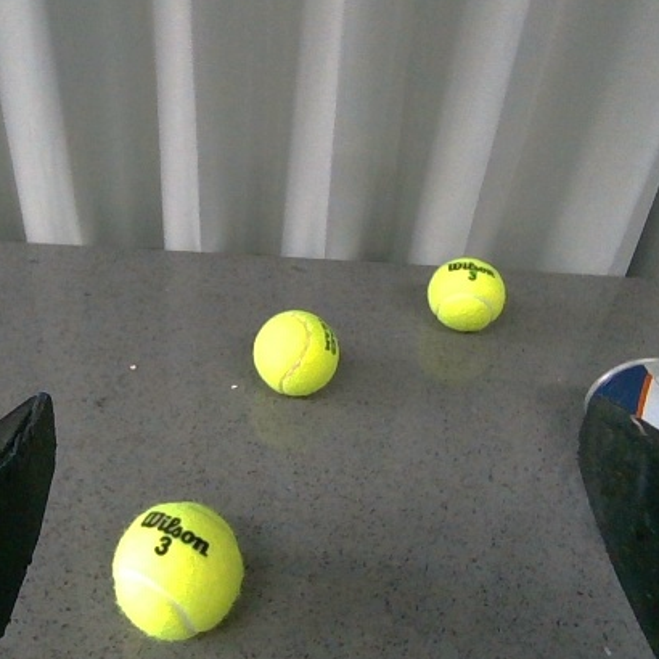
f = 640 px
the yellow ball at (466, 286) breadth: 7 centimeters.
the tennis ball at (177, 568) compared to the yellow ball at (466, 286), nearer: The tennis ball.
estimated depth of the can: 38 centimeters.
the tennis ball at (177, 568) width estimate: 7 centimeters.
